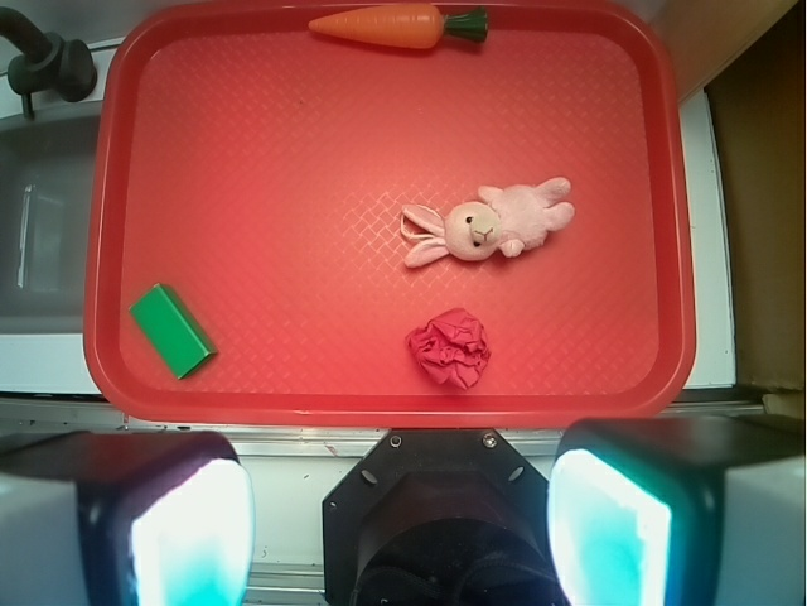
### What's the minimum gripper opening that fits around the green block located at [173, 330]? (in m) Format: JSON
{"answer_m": 0.034}

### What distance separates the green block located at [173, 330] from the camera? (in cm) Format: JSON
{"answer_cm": 27.7}

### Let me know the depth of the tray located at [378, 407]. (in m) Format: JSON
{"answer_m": 0.271}

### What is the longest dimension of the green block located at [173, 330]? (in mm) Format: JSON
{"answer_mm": 62}

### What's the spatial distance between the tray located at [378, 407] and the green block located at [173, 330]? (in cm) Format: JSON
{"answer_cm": 14.8}

